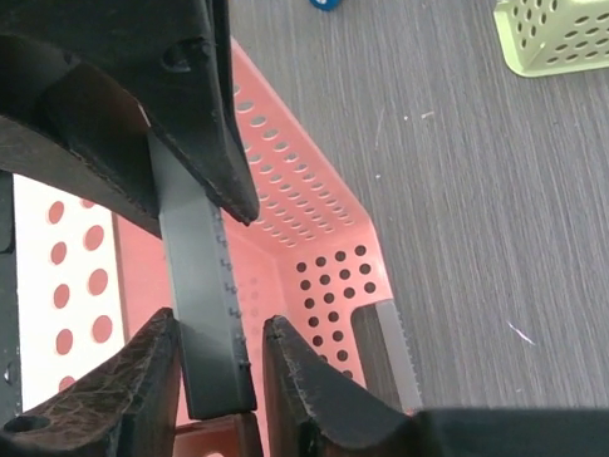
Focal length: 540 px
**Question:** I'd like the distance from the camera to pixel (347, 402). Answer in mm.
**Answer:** approx. 85 millimeters

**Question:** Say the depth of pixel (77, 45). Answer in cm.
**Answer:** approx. 7.2 centimeters

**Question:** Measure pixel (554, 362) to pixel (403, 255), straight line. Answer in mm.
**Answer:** approx. 132 millimeters

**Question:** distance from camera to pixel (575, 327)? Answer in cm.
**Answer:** approx. 42.6 centimeters

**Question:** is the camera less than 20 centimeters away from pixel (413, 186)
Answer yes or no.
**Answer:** no

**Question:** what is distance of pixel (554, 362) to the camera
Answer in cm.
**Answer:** approx. 41.9 centimeters

